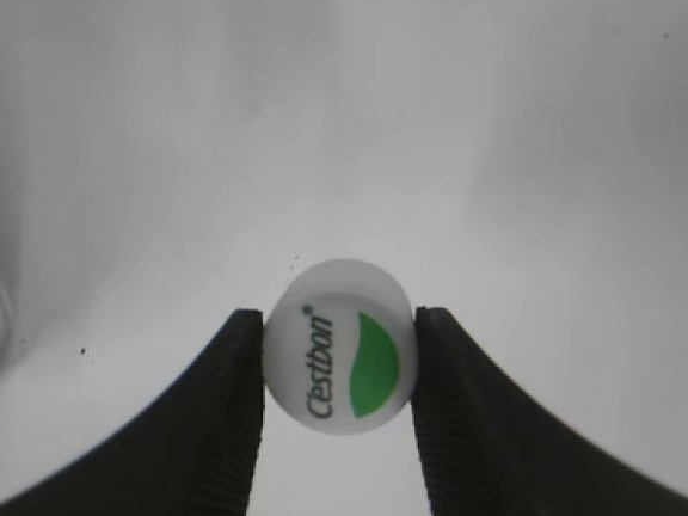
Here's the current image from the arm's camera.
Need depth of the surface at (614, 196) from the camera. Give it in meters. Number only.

0.163

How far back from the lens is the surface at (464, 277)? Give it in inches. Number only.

7.0

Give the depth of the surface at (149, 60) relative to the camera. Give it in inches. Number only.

6.7

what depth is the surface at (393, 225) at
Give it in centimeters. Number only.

17.6

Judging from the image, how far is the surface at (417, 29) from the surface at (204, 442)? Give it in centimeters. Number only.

12.2

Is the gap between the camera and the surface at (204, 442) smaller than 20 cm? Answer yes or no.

Yes

